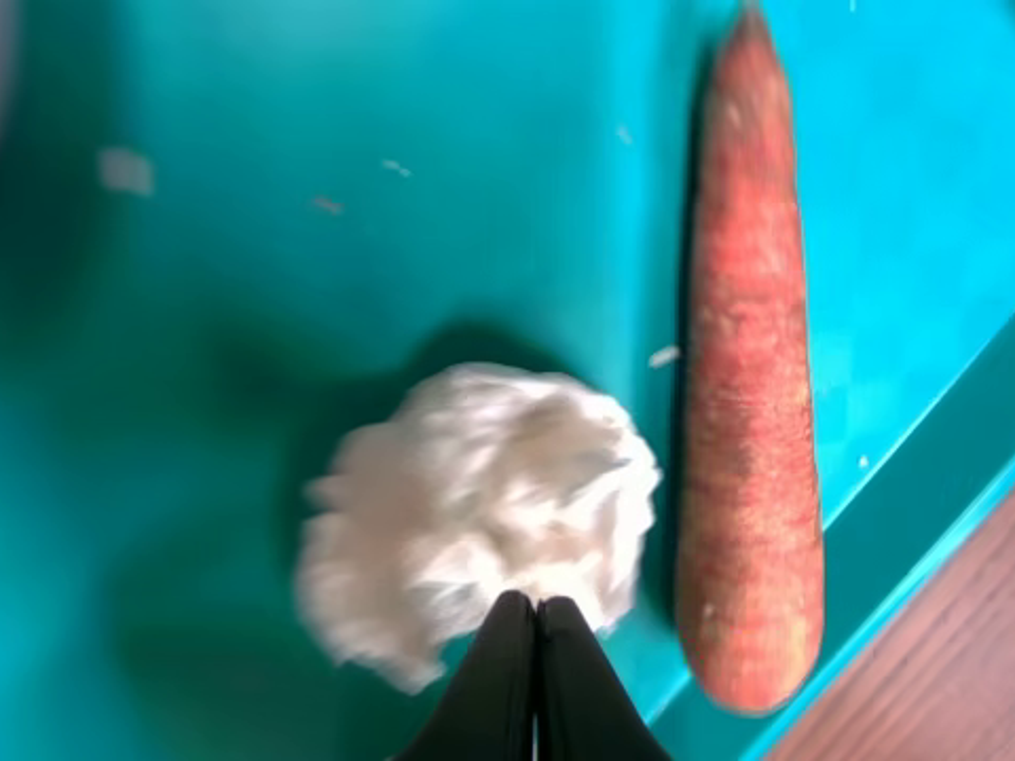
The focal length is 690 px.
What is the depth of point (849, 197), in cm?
12.7
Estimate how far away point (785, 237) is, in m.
0.109
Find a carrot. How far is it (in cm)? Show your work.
Location: (749, 561)
Opposite edges: (688, 358), (806, 358)
Span in pixels = 806 − 688 = 118 px
True span ≈ 1.9 cm
Distance = focal length × true span / span in pixels = 690 × 1.9 / 118 = 11.1 cm
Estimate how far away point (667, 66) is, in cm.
11.3
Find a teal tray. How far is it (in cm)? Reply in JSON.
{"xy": [400, 214], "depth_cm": 11.1}
